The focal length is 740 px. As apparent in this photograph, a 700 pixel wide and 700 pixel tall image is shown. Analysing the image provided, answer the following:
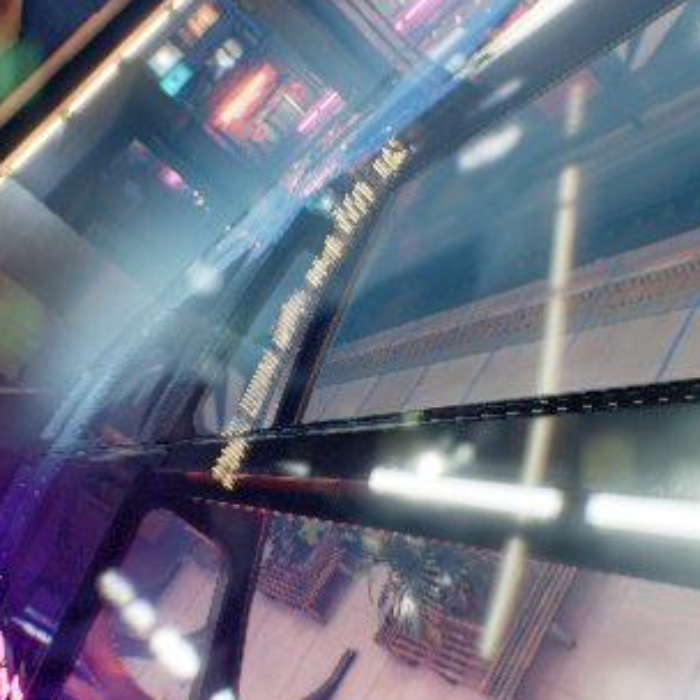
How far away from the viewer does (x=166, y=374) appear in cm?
1361

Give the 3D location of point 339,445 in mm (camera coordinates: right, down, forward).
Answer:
(-49, 429, 3193)

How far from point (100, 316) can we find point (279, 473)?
2685 cm

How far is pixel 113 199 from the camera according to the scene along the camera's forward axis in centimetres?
4742

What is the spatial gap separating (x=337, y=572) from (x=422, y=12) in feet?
61.1

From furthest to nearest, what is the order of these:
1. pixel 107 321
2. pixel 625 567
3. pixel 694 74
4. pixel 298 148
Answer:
1. pixel 298 148
2. pixel 107 321
3. pixel 694 74
4. pixel 625 567

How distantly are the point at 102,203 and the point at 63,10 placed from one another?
1152 inches

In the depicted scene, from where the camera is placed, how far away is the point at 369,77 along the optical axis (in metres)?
25.1

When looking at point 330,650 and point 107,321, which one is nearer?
point 330,650

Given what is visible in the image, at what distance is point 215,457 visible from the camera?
4.77 meters

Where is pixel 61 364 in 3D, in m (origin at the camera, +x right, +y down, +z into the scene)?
(-11.03, 0.67, 27.69)

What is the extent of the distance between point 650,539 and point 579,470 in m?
0.40

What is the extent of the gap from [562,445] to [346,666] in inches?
547

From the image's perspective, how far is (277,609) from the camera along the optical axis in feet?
60.8

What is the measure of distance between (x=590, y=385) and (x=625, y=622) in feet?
18.8

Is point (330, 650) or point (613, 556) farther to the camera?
point (330, 650)

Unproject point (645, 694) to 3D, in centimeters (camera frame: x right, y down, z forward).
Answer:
(371, 436, 911)

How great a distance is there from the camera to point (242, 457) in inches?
168

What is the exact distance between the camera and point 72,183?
33890mm

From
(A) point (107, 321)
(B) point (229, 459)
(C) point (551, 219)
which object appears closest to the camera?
(B) point (229, 459)

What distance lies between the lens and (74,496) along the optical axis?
19132mm

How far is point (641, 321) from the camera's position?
15.1 m

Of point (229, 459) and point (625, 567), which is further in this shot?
point (229, 459)
